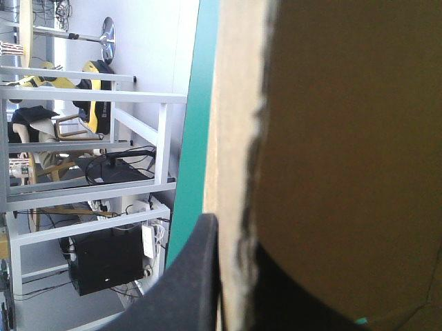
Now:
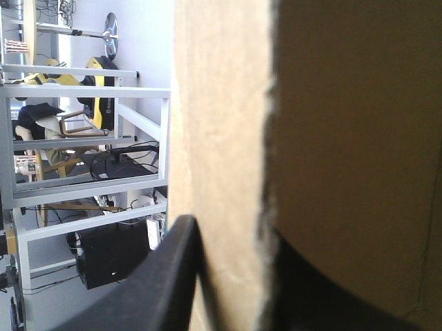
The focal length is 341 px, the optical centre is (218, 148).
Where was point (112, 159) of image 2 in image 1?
[108, 163]
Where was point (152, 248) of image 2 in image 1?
[147, 255]
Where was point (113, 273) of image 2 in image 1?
[107, 279]
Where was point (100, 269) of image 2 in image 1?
[93, 275]
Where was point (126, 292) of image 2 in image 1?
on the gripper
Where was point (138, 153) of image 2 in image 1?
[134, 158]
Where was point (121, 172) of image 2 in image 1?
[117, 176]
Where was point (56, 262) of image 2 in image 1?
[49, 267]
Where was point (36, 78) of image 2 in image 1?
[31, 80]
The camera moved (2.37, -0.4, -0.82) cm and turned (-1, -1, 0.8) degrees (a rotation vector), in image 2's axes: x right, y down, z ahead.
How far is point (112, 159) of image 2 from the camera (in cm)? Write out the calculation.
Same point in image 1: (108, 163)
Lens distortion: small
Without the rotation = (108, 163) rotated by (1, 1, -0.8) degrees = (115, 158)
Shift in x = 115 - 112 = 3 px, too small to triangulate
Estimated depth ≈ 289.3 cm
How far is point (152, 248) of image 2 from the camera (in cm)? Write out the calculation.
Same point in image 1: (147, 255)
Lens distortion: small
Without the rotation = (147, 255) rotated by (1, 1, -0.8) degrees = (155, 249)
Shift in x = 155 - 152 = 3 px, too small to triangulate
Estimated depth ≈ 264.7 cm
